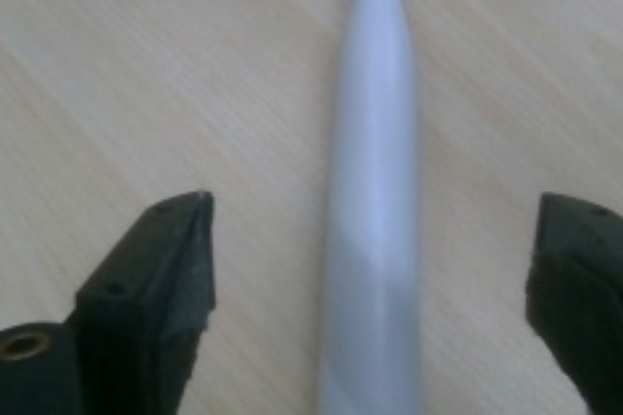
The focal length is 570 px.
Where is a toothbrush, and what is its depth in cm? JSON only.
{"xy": [369, 405], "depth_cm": 14.1}
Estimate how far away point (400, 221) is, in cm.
15.7
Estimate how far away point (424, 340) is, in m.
0.161
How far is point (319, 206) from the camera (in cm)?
17.3
